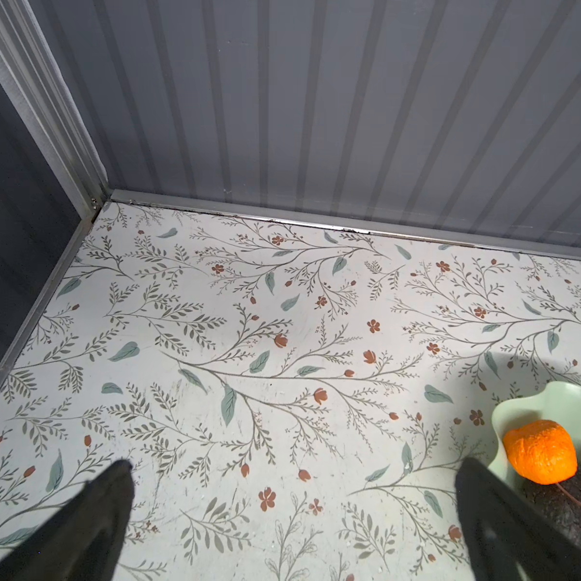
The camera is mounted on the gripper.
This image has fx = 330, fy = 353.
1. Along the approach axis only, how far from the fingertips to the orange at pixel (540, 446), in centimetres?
The forward distance from the fingertips along the approach axis to the orange at pixel (540, 446) is 12.4cm.
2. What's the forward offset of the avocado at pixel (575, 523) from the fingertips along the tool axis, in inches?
Looking down the gripper's axis, the fingertips are behind the avocado at pixel (575, 523) by 3.7in.
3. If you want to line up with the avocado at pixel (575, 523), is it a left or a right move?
Aligning the TCP with the avocado at pixel (575, 523) requires a shift to the right.
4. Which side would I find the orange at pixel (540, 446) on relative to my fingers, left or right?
Horizontally, the orange at pixel (540, 446) is offset from the gripper to the right.
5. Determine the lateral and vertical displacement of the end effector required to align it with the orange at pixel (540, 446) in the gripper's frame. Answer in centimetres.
To center the orange at pixel (540, 446) on the tool axis, the gripper moves 20.8cm to the right and 14.4cm down.
